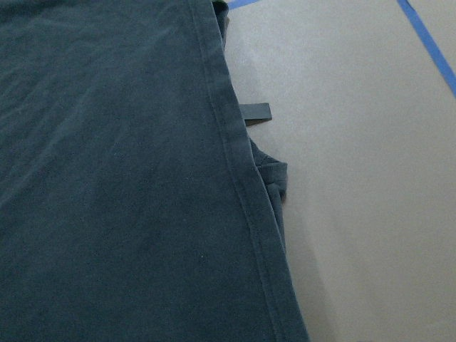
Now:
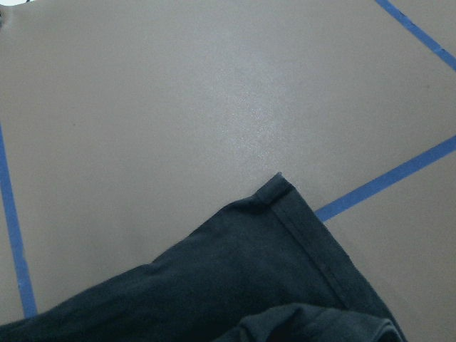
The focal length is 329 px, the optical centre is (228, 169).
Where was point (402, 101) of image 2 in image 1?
out of view
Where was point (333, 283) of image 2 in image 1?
[201, 44]
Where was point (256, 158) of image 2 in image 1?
out of view
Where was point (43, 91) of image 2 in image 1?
out of view
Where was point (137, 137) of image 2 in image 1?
out of view
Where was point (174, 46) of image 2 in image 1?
out of view
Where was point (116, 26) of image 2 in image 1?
out of view
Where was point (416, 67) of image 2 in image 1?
out of view
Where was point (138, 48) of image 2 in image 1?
out of view
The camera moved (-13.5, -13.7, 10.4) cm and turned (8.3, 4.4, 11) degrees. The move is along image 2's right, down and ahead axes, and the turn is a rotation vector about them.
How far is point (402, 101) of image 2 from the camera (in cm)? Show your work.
Same point in image 1: out of view, so can't triangulate
Depth ≈ 27.6 cm
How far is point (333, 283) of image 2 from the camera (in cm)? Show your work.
Same point in image 1: (201, 44)
Lens distortion: small
Without the rotation = (201, 44) rotated by (-8.3, -4.4, -11) degrees = (159, 104)
Shift in y = 104 − 283 = -179 px
Pixels from centre = 104 − 169 = -65 px
Depth = (focal length × move down − pixels from centre × move ahead) ÷ shift = (329 × (-13.7) − (-65) × 10.4) ÷ (-179) = (-4507.3 − (-676)) ÷ (-179) = -3831.3 ÷ (-179) = 21.4 cm
